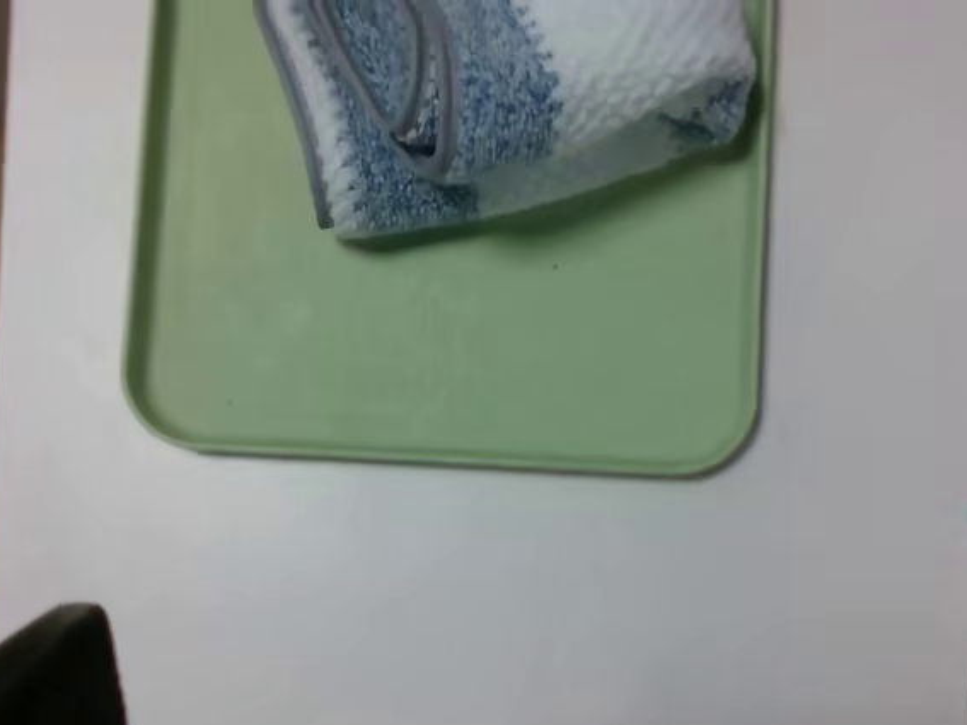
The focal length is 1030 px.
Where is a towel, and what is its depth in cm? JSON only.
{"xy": [447, 111], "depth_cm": 36.3}
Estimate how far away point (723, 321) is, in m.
0.437
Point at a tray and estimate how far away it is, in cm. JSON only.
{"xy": [575, 336], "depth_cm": 43.9}
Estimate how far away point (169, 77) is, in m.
0.455
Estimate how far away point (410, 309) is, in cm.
44.3
